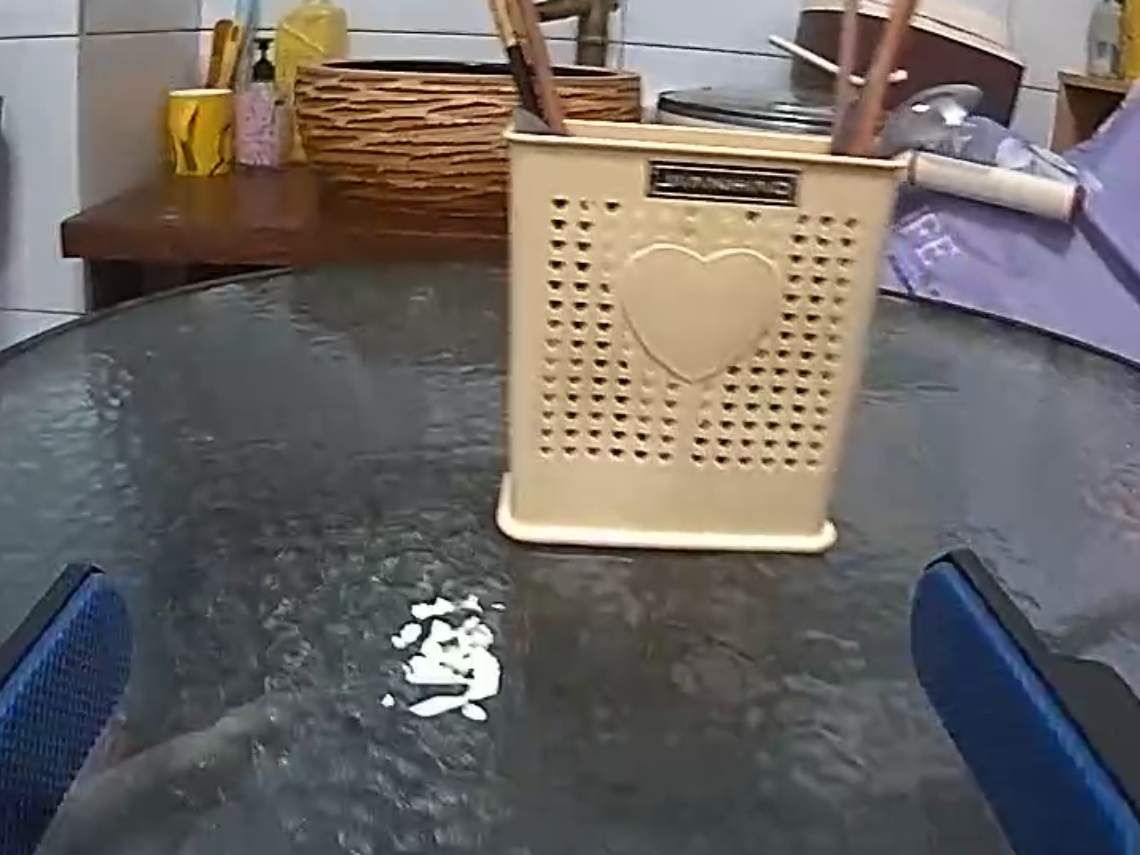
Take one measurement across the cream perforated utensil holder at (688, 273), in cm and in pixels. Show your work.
Physical span ≈ 13.1 cm
Edge pixels: (509, 331), (866, 343)
Span in the image = sqrt((866 - 509)^2 + (343 - 331)^2) = 357 px
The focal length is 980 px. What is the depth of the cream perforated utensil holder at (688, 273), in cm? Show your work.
Depth = focal length * physical span / span in the image = 980 * 13.1 / 357 = 36.0 cm
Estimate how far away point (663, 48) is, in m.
1.32
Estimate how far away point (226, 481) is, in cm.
40.4
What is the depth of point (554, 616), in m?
0.32
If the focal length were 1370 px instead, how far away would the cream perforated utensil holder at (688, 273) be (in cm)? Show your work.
Depth = focal length * physical span / span in the image = 1370 * 13.1 / 357 = 50.3 cm
